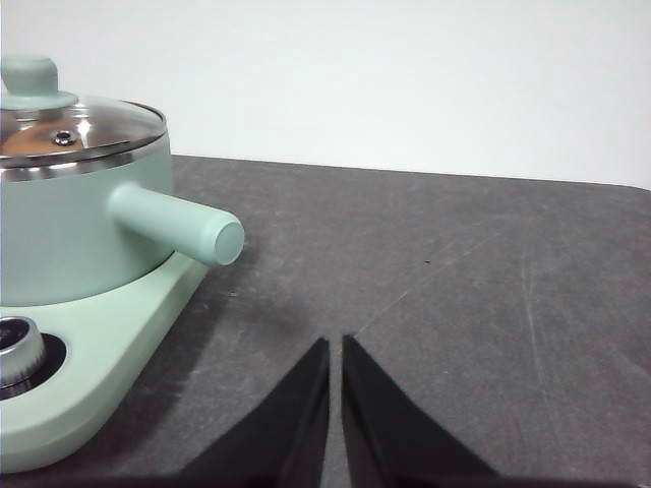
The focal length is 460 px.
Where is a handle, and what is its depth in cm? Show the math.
Position in the image: (204, 233)
Edges: (170, 245), (183, 200)
Size in pixels = √((183 − 170)² + (245 − 200)²) = 47 px
True size ≈ 2.7 cm
Distance from the camera = focal length × true size / size in pixels = 460 × 2.7 / 47 = 26.4 cm
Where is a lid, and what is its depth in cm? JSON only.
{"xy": [51, 126], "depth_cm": 27.1}
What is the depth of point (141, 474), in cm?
24.6
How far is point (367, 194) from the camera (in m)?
0.63
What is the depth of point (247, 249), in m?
0.47
